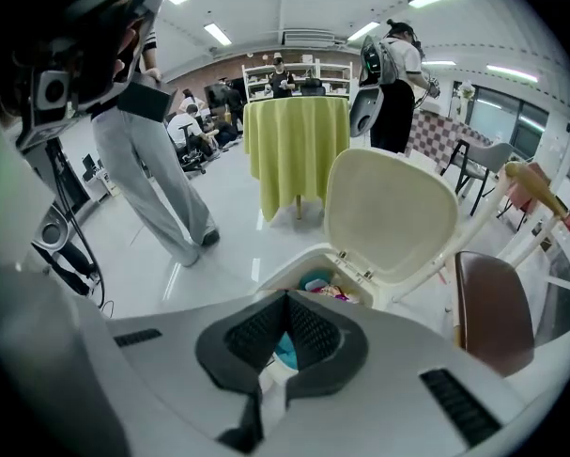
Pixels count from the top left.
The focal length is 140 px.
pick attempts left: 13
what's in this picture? A gripper is above an open white bin in a bright room, with a cloth-covered table, chairs and several people around.
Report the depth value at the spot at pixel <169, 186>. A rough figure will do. The spot at pixel <169, 186> has a depth from the camera of 60 cm.
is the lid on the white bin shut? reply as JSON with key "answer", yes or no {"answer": "no"}
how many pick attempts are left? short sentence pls There are 13 pick attempts left.
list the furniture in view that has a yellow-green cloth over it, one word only Table
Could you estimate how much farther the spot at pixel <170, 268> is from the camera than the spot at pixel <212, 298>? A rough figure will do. Subtracting the depth of the spot at pixel <212, 298> from that of the spot at pixel <170, 268> gives 14 cm.
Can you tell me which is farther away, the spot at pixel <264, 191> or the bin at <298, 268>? Between the bin at <298, 268> and the spot at pixel <264, 191>, the one that lies farther from the camera is the spot at pixel <264, 191>.
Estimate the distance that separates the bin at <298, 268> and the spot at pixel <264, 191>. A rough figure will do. The direct distance between the bin at <298, 268> and the spot at pixel <264, 191> works out to 59 cm.
